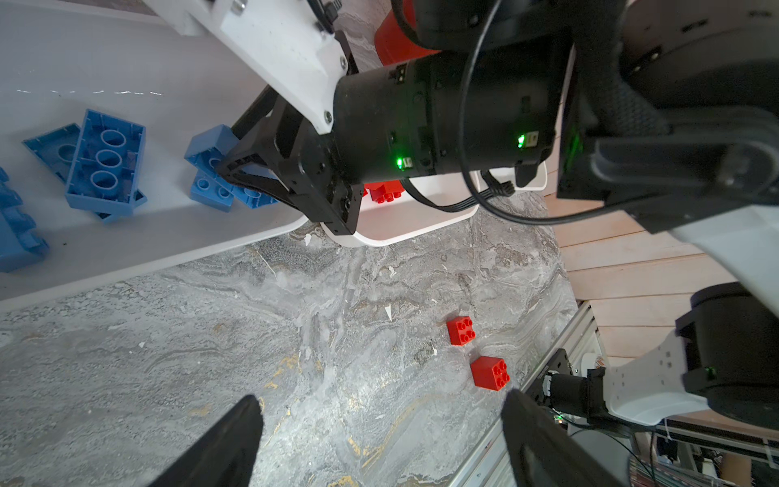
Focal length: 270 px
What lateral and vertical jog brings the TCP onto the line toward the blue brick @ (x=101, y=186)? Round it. left 19cm; up 4cm
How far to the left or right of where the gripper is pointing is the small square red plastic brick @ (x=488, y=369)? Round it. right 15cm
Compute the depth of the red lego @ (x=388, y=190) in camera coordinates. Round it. 33cm
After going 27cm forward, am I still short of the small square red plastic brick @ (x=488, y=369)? no
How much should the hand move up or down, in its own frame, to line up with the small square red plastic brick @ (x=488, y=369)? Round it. down 23cm
